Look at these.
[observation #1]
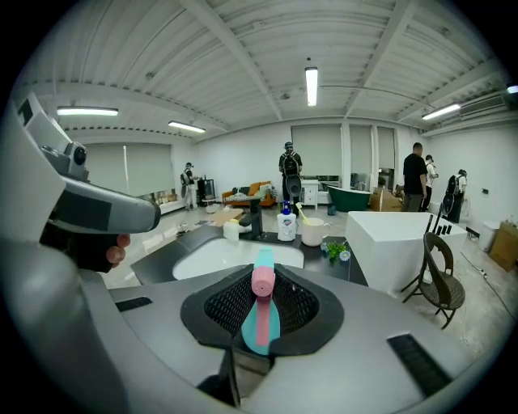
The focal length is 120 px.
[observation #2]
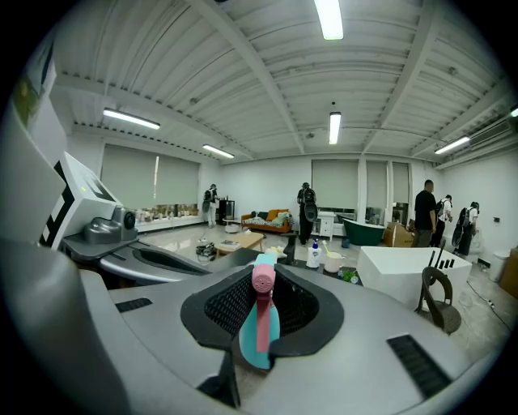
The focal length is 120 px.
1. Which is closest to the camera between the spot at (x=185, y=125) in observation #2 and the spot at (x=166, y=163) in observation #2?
the spot at (x=185, y=125) in observation #2
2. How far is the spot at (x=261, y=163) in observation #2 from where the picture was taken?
4.30 meters
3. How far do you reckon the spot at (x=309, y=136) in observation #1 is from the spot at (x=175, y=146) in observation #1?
4.42 meters
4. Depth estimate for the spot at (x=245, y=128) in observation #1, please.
3.58 meters
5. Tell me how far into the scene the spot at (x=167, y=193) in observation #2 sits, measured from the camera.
3.40 meters
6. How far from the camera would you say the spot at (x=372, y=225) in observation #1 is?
0.88 meters
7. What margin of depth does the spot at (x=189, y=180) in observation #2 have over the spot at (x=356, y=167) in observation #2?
0.76 meters
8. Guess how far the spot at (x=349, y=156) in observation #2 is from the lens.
3.18 meters
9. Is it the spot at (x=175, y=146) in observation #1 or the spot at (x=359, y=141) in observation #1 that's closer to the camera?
the spot at (x=359, y=141) in observation #1
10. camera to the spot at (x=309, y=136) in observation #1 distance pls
3.30 meters
